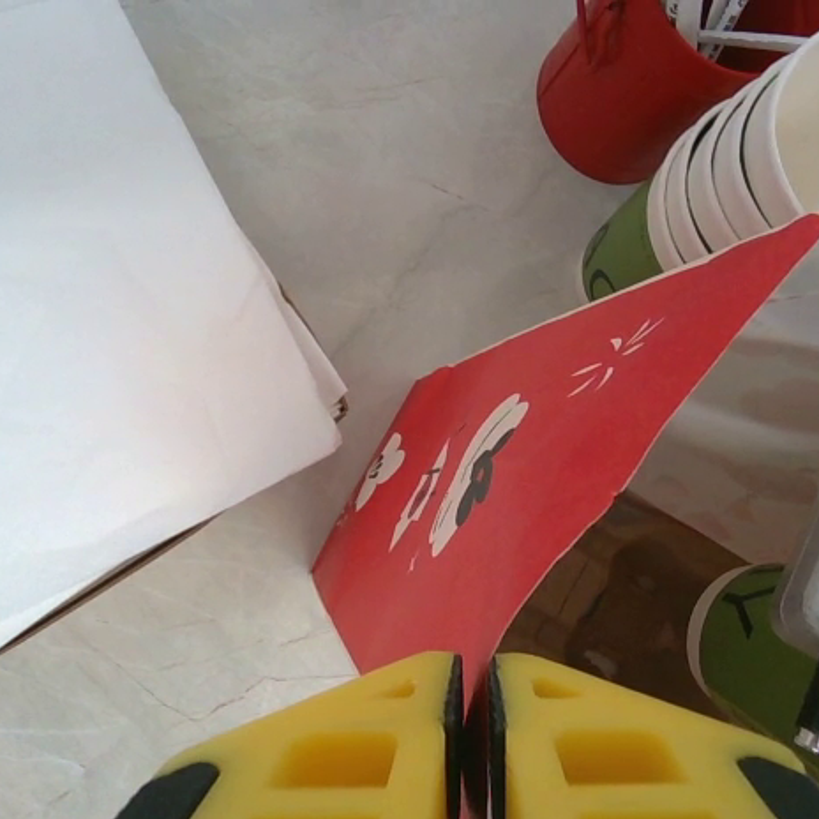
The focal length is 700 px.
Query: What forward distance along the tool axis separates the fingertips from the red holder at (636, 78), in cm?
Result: about 27.3 centimetres
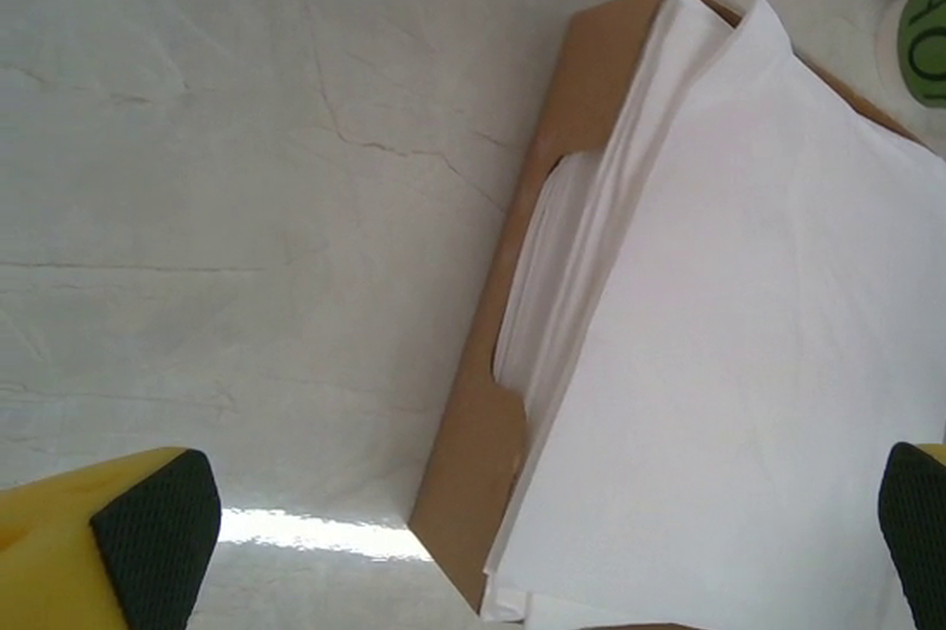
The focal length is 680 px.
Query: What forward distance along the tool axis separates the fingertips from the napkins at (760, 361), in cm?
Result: about 12.9 centimetres
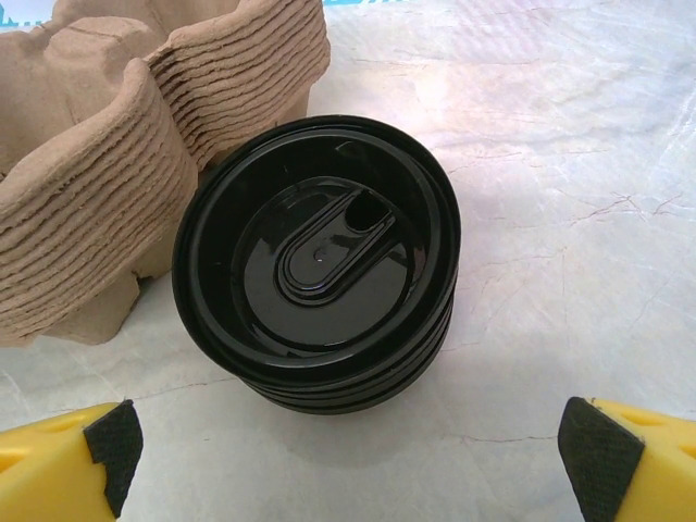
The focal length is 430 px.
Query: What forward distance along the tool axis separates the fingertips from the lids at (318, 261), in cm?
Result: about 6.1 centimetres
